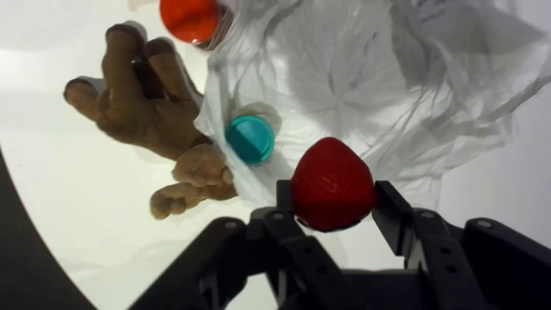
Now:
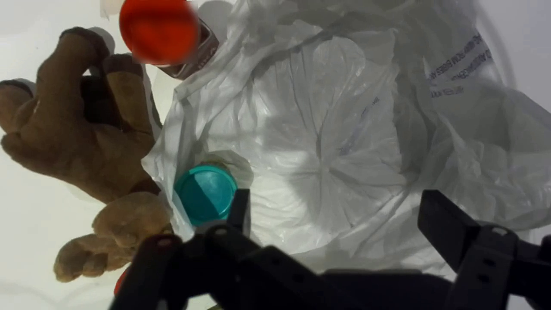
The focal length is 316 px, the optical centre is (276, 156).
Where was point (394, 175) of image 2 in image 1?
[401, 96]
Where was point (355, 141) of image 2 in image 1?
[362, 74]
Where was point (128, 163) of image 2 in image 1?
[184, 126]
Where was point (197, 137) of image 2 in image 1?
[231, 95]
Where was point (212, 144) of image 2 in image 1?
[243, 99]
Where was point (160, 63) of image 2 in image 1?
[198, 40]
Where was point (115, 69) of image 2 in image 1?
[154, 53]
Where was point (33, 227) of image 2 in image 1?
[119, 192]
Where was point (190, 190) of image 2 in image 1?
[236, 137]
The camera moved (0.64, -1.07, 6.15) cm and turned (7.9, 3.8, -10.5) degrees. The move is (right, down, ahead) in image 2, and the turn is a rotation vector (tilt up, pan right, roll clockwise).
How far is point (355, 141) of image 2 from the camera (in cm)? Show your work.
Same point in image 1: (362, 74)
Lens distortion: small
Without the rotation = (362, 74) rotated by (-7.9, -3.8, 10.5) degrees = (347, 134)
Parallax in x = 347 - 355 = -8 px, too small to triangulate
Estimated depth ~ 30.2 cm
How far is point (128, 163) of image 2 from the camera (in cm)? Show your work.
Same point in image 1: (184, 126)
Lens distortion: small
Without the rotation = (184, 126) rotated by (-7.9, -3.8, 10.5) degrees = (165, 151)
Parallax in x = 165 - 128 = 37 px
Pixels from centre = 165 - 276 = -111 px
Depth = (focal length * move right - pixels from centre * move ahead) / parallax = (316 * 0.64 - (-111) * 6.15) / 37 = (202.24 - (-682.65)) / 37 = 884.89 / 37 = 23.9 cm
